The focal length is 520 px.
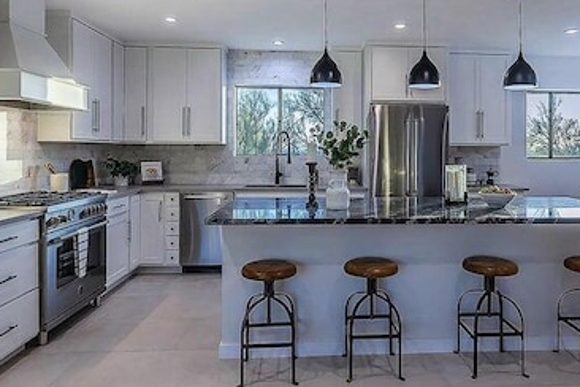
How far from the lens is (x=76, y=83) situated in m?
4.64

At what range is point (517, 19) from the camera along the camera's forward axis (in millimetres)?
4449

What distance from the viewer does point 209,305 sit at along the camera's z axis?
4.62 m

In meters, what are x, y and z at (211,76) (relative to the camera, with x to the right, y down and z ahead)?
(-0.84, -1.30, 5.90)

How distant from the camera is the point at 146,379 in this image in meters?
3.18

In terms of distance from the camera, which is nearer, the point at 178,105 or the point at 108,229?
the point at 108,229

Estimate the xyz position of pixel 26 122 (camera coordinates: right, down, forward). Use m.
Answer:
(-2.25, -0.62, 4.84)

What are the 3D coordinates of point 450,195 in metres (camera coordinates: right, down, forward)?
(1.15, 0.02, 3.59)

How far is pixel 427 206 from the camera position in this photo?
3442 millimetres

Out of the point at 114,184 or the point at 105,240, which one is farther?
the point at 114,184

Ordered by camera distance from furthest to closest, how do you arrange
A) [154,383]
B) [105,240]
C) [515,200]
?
[105,240] > [515,200] > [154,383]

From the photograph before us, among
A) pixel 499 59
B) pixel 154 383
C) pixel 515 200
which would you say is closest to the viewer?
pixel 154 383

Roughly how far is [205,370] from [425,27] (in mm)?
3584

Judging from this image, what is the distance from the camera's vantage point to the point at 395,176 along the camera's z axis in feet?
18.2

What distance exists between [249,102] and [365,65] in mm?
1505

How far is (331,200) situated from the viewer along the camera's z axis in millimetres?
3318

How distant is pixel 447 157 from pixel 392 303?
288 cm

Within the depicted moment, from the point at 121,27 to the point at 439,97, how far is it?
3342 mm

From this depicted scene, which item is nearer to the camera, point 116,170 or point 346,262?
point 346,262

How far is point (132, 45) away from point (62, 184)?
1862mm

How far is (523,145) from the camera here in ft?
20.3

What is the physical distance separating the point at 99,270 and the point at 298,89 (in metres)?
3.00

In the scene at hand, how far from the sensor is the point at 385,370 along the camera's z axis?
123 inches
